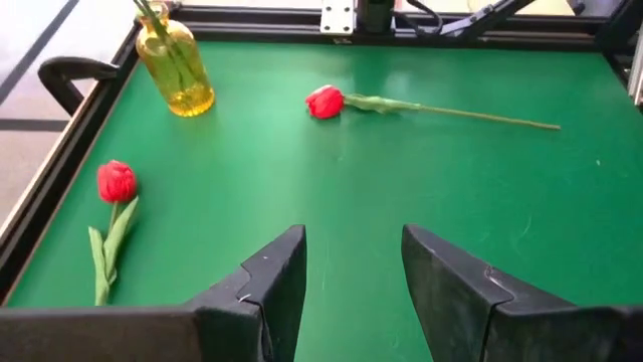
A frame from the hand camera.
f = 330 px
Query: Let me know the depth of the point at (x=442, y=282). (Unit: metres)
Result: Around 0.076 m.
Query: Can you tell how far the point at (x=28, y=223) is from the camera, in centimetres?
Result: About 33.3 cm from the camera.
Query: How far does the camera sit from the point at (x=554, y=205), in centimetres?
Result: It's 36.1 cm away.
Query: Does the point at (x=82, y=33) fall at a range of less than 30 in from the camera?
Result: no
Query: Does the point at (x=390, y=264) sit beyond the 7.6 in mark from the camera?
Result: yes
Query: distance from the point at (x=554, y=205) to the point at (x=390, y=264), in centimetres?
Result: roughly 20.3 cm
